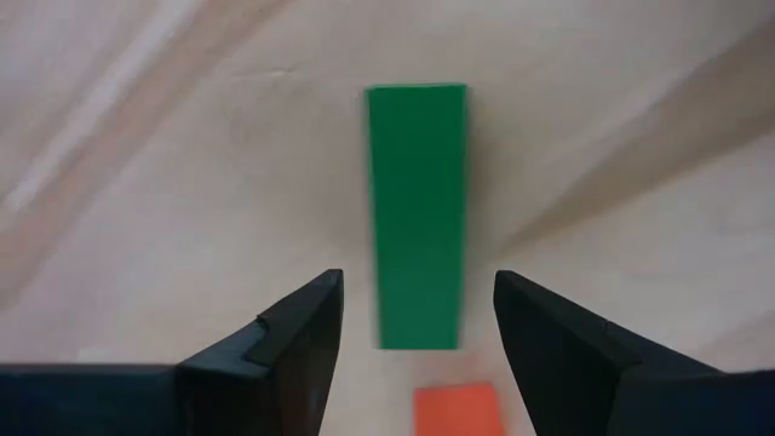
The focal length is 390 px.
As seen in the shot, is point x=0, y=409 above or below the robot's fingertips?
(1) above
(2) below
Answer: 2
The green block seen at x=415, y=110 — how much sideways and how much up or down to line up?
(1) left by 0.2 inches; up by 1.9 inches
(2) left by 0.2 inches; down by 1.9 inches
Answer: 1
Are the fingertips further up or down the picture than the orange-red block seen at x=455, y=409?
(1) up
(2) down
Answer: 1
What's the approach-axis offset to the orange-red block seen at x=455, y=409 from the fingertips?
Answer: 0.2 inches
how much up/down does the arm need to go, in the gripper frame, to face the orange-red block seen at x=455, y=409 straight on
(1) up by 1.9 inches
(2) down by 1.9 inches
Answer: 2
